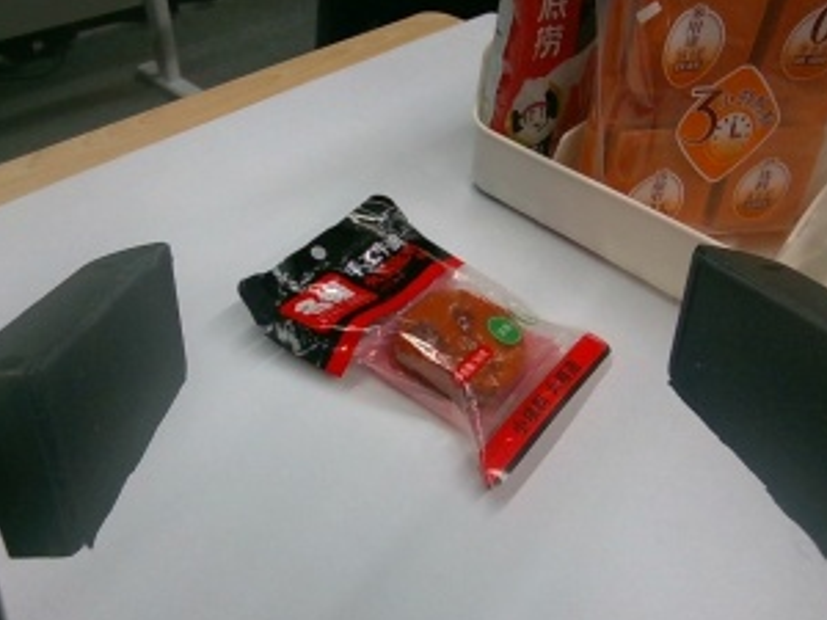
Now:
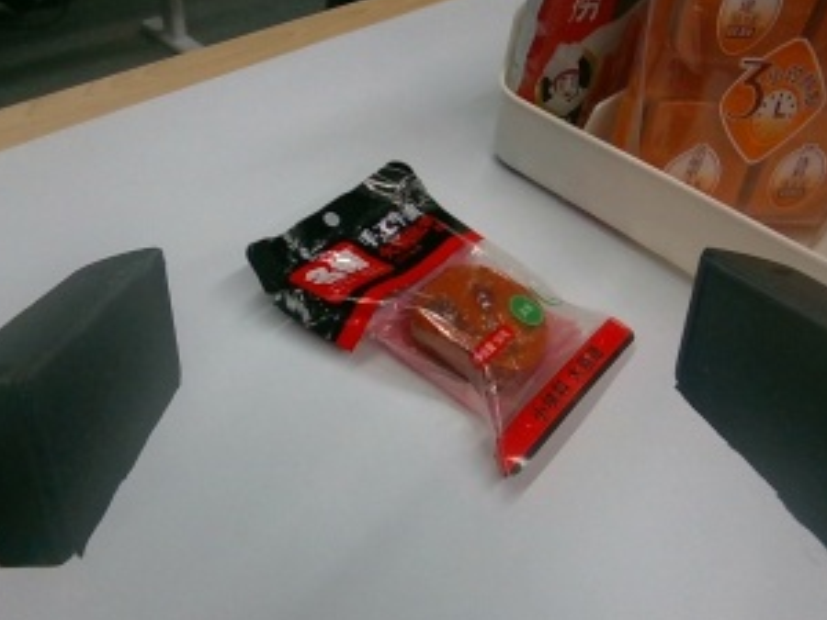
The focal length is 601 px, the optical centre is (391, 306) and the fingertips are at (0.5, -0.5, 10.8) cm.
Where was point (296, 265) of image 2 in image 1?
[286, 298]
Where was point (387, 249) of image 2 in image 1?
[372, 278]
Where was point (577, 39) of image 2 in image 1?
[542, 74]
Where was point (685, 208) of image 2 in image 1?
[650, 229]
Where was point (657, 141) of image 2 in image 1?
[620, 168]
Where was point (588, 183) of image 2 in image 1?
[560, 208]
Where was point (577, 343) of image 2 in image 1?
[555, 358]
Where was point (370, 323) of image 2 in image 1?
[357, 350]
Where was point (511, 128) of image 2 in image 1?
[486, 158]
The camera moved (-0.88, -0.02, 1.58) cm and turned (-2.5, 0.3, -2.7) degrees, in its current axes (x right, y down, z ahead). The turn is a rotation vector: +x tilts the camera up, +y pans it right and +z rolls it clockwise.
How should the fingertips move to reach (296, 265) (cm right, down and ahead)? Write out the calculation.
Same point in image 1: (286, 298)
Lens distortion: small, but the shift is too small to rely on once the turn is undone
Depth by eye ≈ 27.5 cm
Right of the camera = (x - centre x) · depth / focal length = (296 - 391) · 27.5 / 601 = -4.3 cm
Down from the camera = (y - centre y) · depth / focal length = (265 - 306) · 27.5 / 601 = -1.9 cm
From the fingertips = (right, down, depth) - fingertips = (-4.3, -1.9, 27.5) - (0.5, -0.5, 10.8) = (-4.8, -1.4, 16.7) cm
Between the fingers? no
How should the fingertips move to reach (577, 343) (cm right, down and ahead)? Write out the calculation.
Same point in image 1: (555, 358)
Lens distortion: small
With the camera's turn undone = (555, 358) rotated by (2.5, -0.3, 2.7) degrees = (549, 339)
Parallax in x = 549 - 577 = -28 px
Pixels from centre = 549 - 391 = 158 px
Depth = (focal length · move right - pixels from centre · move ahead) / parallax = (601 · (-0.88) - 158 · 1.58) / (-28) = (-528.88 - 249.64) / (-28) = -778.52 / (-28) = 27.8 cm
Right of the camera = (x - centre x) · depth / focal length = (577 - 391) · 27.8 / 601 = 8.6 cm
Down from the camera = (y - centre y) · depth / focal length = (343 - 306) · 27.8 / 601 = 1.7 cm
From the fingertips = (right, down, depth) - fingertips = (8.6, 1.7, 27.8) - (0.5, -0.5, 10.8) = (8.1, 2.2, 17.0) cm
Between the fingers? no
